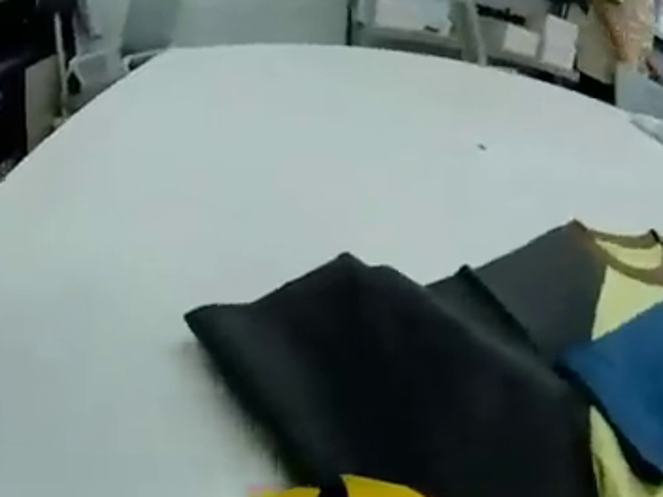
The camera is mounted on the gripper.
Question: camera to the white table at <82, 284> distance pls
Use cm. Just the number.
Answer: 19.6

Question: the depth at the spot at <507, 273>, in cm? Just the number.
Answer: 22.5

Question: What distance is there between the spot at <416, 17> and the dark grey sleeve at <412, 378>, in cm? Just the number.
Answer: 211.8

Question: What's the depth to the dark grey sleeve at <412, 378>, in cm? Just the number.
Answer: 15.3

Question: Ranking the spot at <4, 411> and the spot at <308, 78> by distance from the camera, which comes out farther?
Answer: spot at <308, 78>

